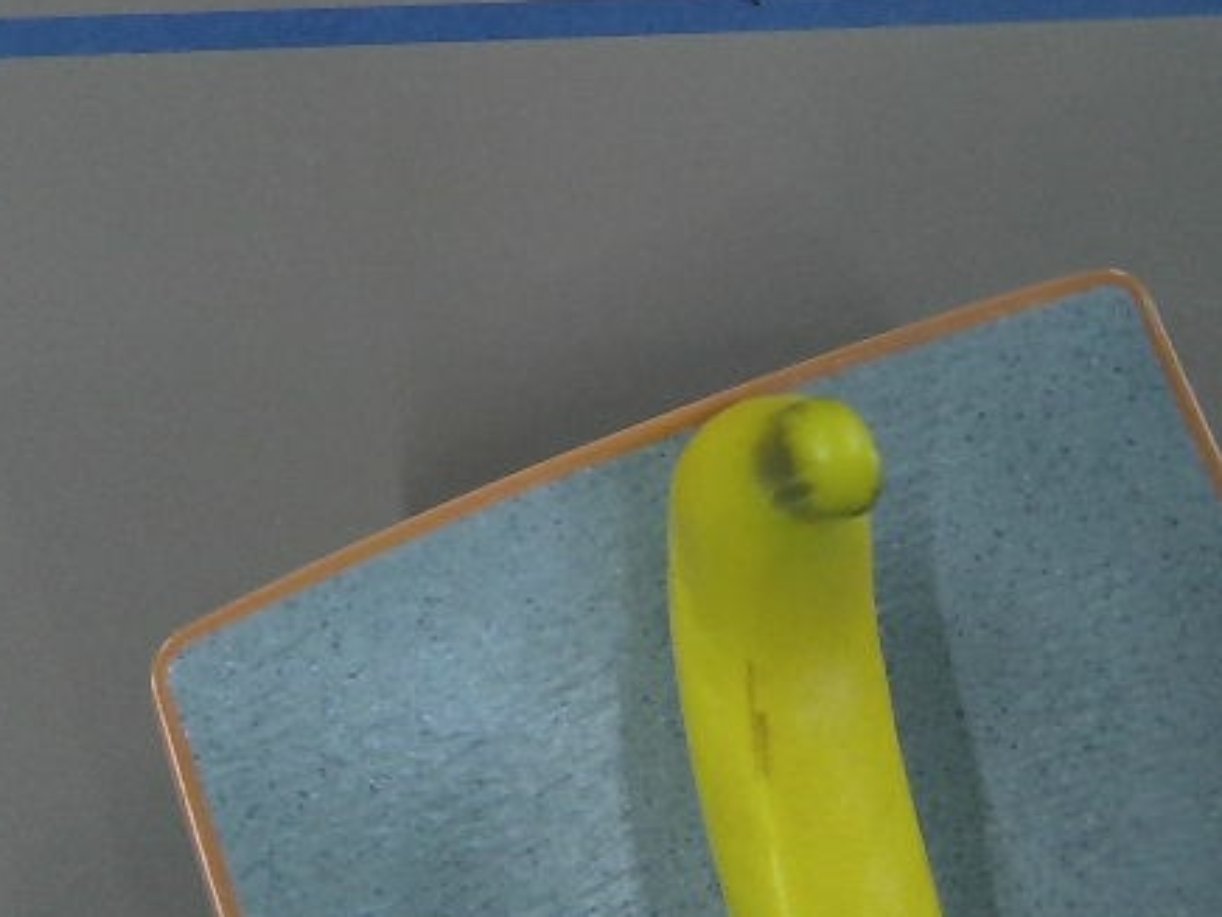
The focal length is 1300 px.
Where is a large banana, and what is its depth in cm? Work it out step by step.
Location: (814, 828)
Endpoints: (687, 721), (886, 691)
Size in the image = sqrt((886 - 687)**2 + (721 - 691)**2) = 201 px
Real size ~ 3.6 cm
Distance = focal length * real size / size in the image = 1300 * 3.6 / 201 = 23.3 cm
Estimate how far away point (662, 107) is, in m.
0.327
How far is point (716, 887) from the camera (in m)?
0.246
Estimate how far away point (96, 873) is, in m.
0.293
